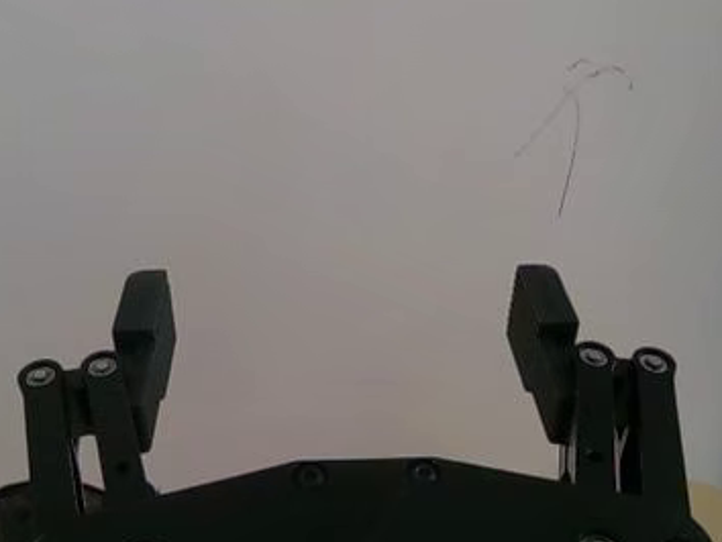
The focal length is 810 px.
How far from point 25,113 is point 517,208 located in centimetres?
41.0

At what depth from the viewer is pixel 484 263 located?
2.161 ft

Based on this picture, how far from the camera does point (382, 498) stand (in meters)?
0.113

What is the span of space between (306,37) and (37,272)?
0.737 ft

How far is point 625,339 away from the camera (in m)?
0.814

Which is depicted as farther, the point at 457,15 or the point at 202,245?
the point at 457,15

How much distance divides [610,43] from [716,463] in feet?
1.756

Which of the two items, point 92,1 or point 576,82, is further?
point 576,82

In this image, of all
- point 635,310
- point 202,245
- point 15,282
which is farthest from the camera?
point 635,310

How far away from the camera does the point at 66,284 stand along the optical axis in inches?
16.86

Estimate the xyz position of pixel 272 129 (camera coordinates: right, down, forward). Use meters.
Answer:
(-0.056, -0.090, 0.506)

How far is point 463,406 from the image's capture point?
26.10 inches

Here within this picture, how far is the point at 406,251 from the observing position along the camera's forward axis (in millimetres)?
600

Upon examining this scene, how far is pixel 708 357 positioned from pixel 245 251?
0.644 meters

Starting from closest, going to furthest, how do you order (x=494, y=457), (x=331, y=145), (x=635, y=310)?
(x=331, y=145), (x=494, y=457), (x=635, y=310)

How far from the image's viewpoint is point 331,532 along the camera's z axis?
0.352ft

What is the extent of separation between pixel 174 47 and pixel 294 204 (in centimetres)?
12.8

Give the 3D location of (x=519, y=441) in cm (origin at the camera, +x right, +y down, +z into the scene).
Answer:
(13.7, 14.8, 71.6)

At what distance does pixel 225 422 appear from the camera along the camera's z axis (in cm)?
50.8

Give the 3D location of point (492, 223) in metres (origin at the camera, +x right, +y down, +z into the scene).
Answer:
(0.107, -0.040, 0.660)

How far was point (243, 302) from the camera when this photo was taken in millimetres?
506

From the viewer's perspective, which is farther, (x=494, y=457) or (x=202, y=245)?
(x=494, y=457)

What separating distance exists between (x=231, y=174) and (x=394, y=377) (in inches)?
8.16
